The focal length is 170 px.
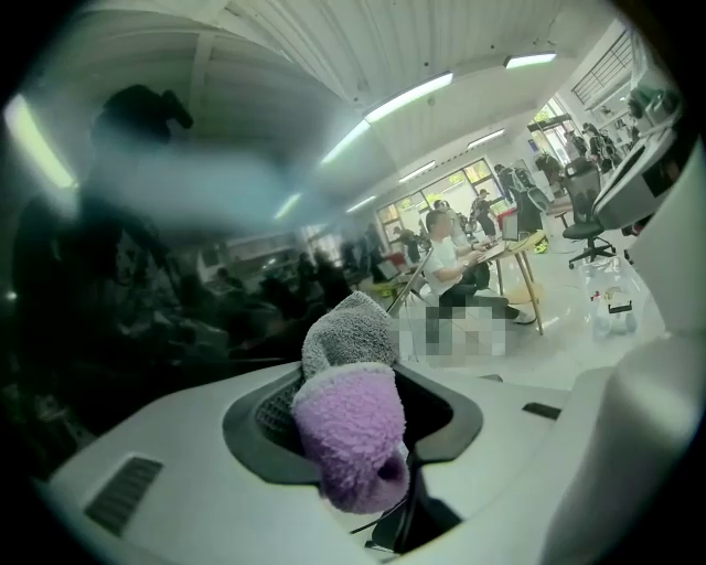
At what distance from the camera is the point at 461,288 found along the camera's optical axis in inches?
52.43

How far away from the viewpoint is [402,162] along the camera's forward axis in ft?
11.404

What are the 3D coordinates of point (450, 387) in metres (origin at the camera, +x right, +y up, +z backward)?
(0.043, -0.046, -0.059)

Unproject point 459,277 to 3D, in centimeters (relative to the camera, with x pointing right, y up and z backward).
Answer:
(100.4, 3.9, -138.7)

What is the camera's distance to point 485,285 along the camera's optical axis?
1170 millimetres

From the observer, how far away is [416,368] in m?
0.082

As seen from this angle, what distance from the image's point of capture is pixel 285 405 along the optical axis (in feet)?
0.219

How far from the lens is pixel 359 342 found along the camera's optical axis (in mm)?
91

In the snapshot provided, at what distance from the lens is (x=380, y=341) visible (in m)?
0.093

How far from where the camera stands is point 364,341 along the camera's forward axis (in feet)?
0.302

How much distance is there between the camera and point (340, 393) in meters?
0.063

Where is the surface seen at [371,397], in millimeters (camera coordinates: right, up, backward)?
(9, -49, -62)
